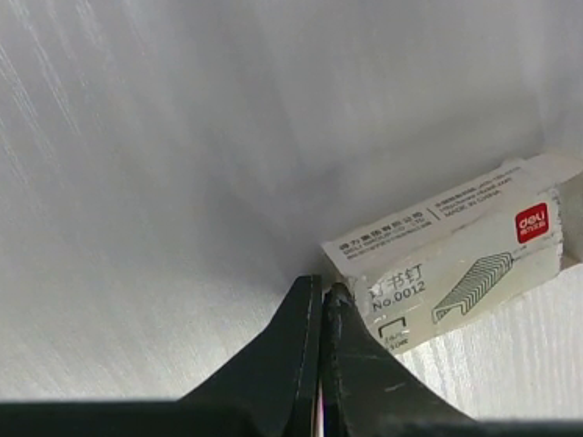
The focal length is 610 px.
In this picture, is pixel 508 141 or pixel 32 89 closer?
pixel 32 89

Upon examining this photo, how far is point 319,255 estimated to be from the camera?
146 millimetres

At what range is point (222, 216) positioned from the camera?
13.3 centimetres

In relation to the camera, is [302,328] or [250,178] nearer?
[302,328]

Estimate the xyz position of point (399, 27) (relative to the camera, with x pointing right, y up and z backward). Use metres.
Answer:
(0.022, 0.039, -0.123)

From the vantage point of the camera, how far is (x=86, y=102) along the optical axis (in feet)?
0.37

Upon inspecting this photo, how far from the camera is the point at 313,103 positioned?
0.414 feet

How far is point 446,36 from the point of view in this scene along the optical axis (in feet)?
0.42

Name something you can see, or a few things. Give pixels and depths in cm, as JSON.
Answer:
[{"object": "small white staple box", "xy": [464, 253], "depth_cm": 13.4}]

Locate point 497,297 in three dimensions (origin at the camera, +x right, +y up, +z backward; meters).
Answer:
(0.050, -0.019, -0.145)

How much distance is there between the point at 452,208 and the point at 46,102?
0.09 meters

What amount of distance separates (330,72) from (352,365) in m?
0.06

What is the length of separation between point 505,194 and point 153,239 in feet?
0.26

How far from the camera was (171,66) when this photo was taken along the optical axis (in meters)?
0.11

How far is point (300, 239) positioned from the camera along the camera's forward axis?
5.58 inches

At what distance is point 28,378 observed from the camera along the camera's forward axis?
0.454 ft

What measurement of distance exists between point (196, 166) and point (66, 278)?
3.6cm
